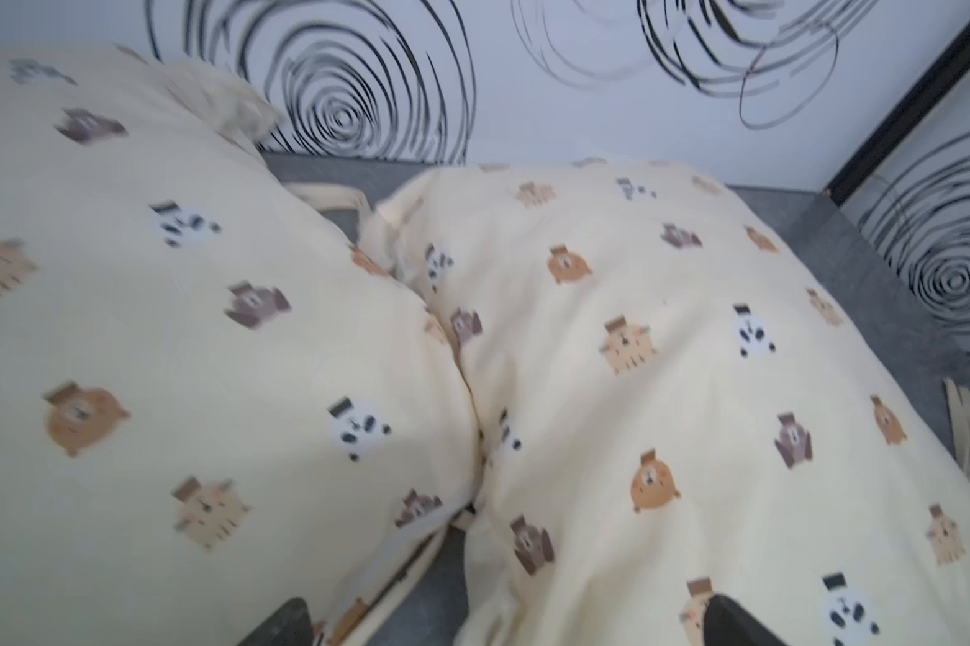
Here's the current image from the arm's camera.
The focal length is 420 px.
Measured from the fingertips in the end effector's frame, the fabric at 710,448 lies 0.10 metres right, 0.04 metres down and 0.11 metres forward.
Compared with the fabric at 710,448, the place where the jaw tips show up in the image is lower.
